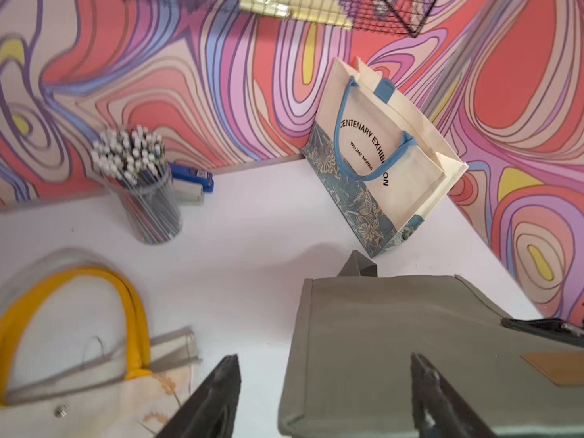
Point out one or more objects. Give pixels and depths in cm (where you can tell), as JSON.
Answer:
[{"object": "clear plastic cup", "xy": [154, 216]}, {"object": "shiny metal snap", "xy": [60, 411], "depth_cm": 35.8}, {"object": "canvas bag", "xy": [393, 336]}]

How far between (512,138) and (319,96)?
512 millimetres

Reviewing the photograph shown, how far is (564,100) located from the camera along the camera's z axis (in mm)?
525

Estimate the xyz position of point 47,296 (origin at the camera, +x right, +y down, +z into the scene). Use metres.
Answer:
(-0.362, 0.109, 0.443)

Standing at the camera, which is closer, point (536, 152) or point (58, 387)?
point (58, 387)

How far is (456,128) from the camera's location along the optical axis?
0.763m

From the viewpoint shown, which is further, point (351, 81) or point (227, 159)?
point (227, 159)

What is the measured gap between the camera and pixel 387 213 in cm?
53.9

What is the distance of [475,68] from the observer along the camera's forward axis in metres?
0.680

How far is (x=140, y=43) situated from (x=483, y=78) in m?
0.790

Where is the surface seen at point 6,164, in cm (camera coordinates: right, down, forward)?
(-45.3, -8.1, 48.3)

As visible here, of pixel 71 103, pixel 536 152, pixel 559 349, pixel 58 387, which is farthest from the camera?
pixel 536 152

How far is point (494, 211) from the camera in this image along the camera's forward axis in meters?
0.707

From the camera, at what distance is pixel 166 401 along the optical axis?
1.178 feet

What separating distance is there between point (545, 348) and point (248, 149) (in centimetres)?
62.9

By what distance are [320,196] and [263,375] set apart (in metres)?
0.384

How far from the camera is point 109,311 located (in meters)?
0.450

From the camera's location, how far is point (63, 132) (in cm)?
48.0
